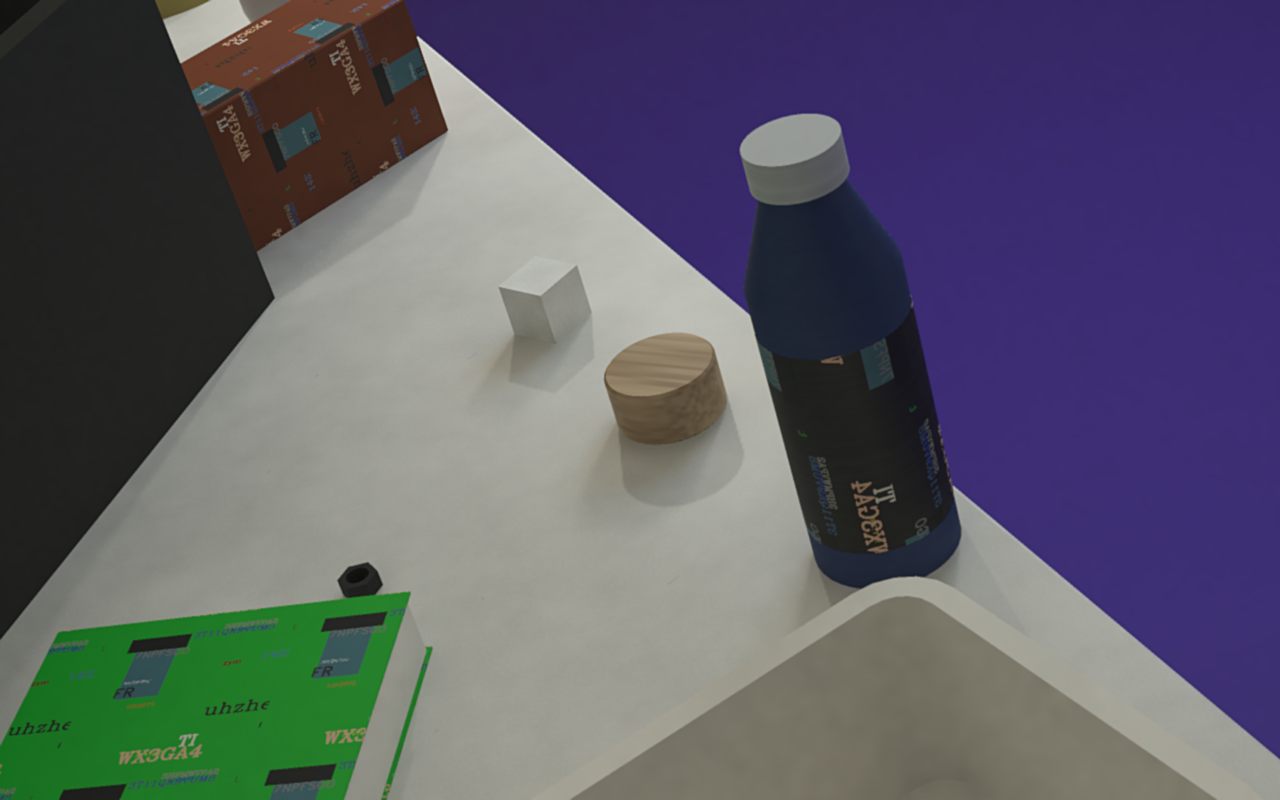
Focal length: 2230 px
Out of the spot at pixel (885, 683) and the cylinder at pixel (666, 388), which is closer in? The spot at pixel (885, 683)
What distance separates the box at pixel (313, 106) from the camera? 1016 millimeters
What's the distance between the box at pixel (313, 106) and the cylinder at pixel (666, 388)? 298 millimeters
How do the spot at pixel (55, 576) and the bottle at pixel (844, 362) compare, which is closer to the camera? The bottle at pixel (844, 362)
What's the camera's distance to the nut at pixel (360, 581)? 786 millimeters
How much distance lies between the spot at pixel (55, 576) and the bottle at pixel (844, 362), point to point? 339 millimeters
